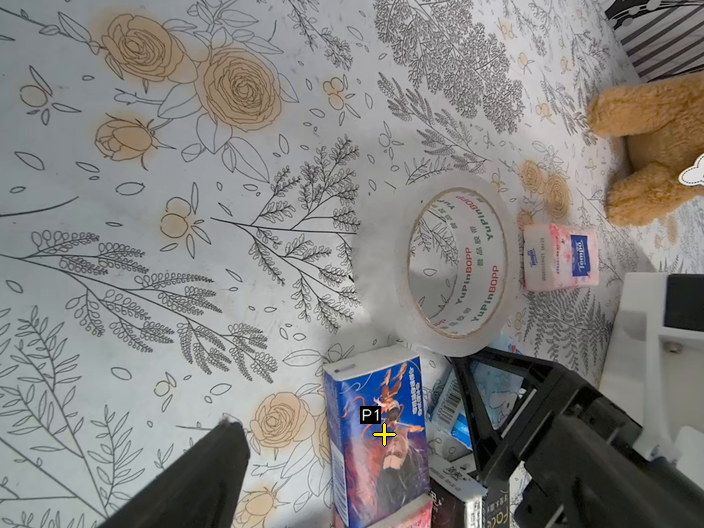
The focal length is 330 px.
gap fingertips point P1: 3 inches
